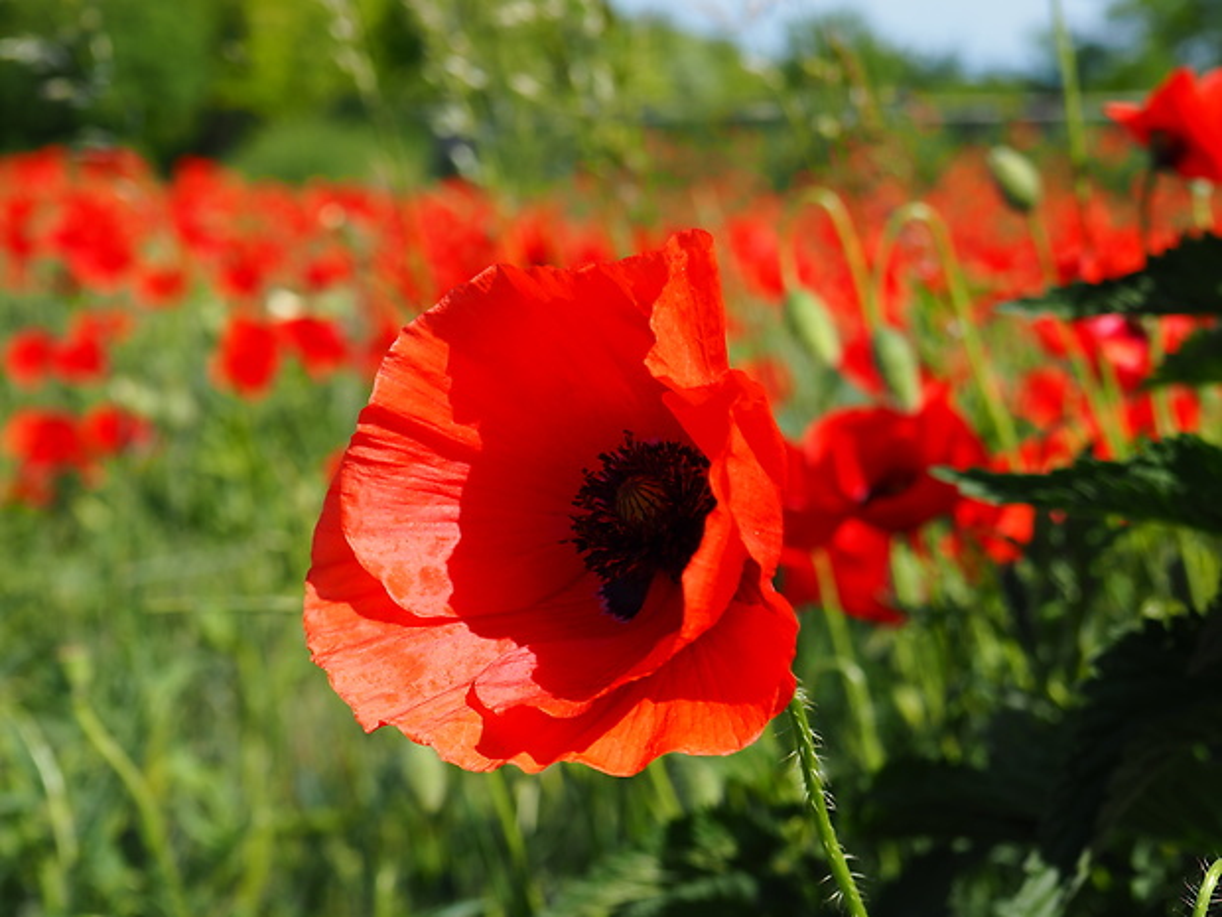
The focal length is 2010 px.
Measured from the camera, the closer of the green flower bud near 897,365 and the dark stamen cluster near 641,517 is the dark stamen cluster.
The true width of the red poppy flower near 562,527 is 7.6 cm.
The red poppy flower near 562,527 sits 31.1 cm from the camera.
